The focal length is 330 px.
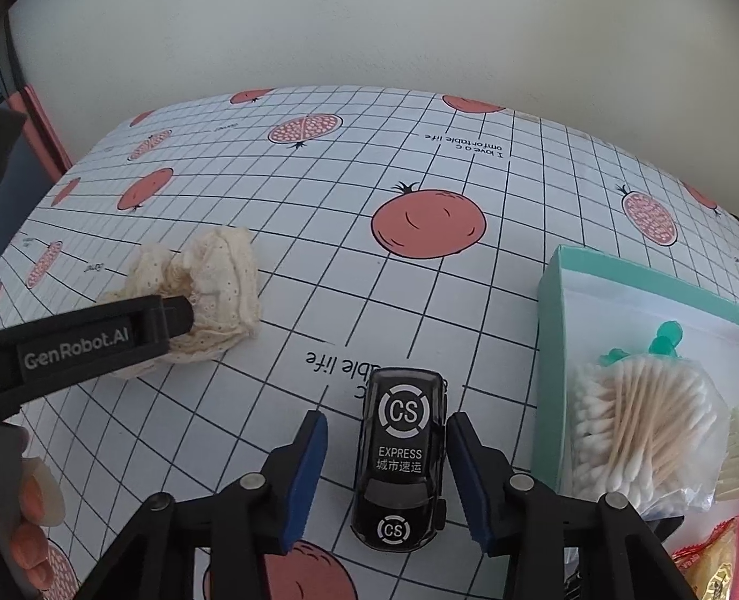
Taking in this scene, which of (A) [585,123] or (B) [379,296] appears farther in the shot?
(A) [585,123]

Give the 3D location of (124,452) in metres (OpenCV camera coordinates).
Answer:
(-0.134, 0.078, 0.127)

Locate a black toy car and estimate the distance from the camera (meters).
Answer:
(401, 459), 0.096 meters

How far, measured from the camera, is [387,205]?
207 millimetres

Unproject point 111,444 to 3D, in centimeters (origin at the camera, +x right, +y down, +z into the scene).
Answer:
(-14.7, 7.5, 12.9)

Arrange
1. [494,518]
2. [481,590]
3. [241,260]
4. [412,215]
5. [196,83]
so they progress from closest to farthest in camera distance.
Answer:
1. [494,518]
2. [481,590]
3. [241,260]
4. [412,215]
5. [196,83]

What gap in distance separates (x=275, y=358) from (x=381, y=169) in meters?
0.156

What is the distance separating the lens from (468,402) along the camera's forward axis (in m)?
0.132

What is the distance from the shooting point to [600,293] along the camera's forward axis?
147 mm

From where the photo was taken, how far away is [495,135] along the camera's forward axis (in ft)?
0.840

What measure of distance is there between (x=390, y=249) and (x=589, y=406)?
0.425 feet

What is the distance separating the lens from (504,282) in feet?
0.546

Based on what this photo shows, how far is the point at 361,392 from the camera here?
0.140m

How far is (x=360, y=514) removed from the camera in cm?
9.2

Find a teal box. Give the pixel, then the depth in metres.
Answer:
[549, 341], 0.129 metres

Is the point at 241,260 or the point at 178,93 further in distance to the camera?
the point at 178,93

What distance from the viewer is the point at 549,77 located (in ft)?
0.919

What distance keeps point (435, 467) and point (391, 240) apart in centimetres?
12.8

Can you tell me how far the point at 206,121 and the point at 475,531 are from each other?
46.8cm
